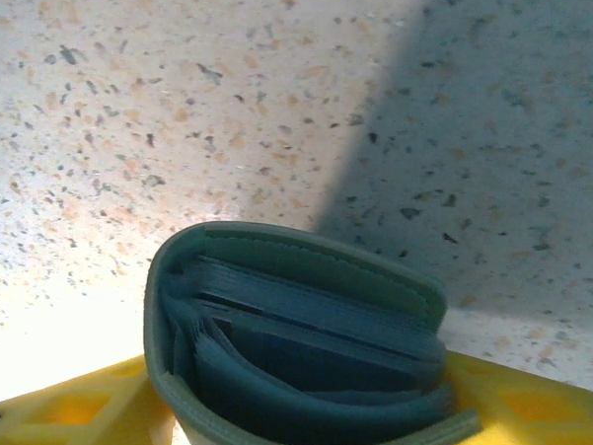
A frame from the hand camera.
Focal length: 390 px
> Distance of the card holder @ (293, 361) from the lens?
It's about 0.078m away.
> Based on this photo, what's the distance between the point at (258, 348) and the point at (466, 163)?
I'd say 0.062m.
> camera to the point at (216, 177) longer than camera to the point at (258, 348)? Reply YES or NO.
YES.
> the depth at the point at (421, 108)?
Estimated at 0.085m.
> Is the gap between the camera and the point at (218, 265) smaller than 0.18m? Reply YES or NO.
YES.
